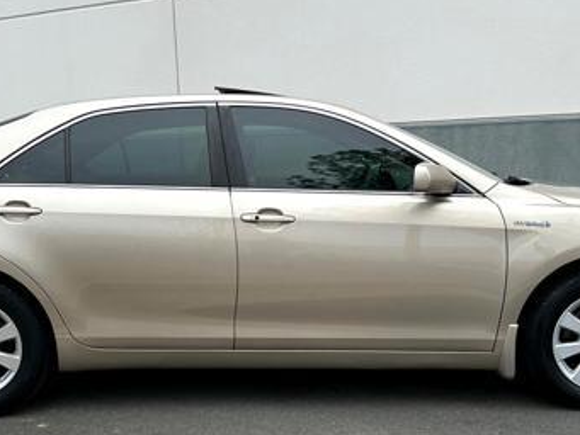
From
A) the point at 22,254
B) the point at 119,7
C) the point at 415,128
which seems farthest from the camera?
the point at 119,7

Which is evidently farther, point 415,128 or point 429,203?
point 415,128

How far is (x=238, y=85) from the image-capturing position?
13.0 metres

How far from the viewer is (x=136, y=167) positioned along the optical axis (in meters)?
4.36

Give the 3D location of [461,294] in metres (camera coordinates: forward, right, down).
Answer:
(4.22, 0.86, 0.39)

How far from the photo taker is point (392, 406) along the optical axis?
14.5 ft

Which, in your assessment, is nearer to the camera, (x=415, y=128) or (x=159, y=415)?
(x=159, y=415)

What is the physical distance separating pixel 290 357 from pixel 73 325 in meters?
1.13

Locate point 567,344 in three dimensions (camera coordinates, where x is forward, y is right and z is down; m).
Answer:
(4.28, 1.40, 0.64)

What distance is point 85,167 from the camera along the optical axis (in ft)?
14.3

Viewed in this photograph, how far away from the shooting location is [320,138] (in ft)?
14.4

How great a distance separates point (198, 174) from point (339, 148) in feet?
2.44

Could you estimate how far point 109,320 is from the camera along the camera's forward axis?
4269 mm

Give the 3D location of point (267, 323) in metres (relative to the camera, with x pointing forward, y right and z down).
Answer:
(4.26, -0.11, 0.54)

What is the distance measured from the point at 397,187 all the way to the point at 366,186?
6.1 inches

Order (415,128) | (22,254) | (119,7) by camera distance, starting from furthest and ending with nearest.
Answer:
(119,7) → (415,128) → (22,254)

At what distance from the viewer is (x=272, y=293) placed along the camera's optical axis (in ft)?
13.9

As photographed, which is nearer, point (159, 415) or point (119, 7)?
point (159, 415)

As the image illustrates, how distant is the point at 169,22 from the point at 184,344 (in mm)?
10253

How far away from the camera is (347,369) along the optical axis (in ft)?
15.3

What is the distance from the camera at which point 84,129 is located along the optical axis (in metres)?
4.42

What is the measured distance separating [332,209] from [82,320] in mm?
1400

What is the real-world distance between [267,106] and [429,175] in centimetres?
93
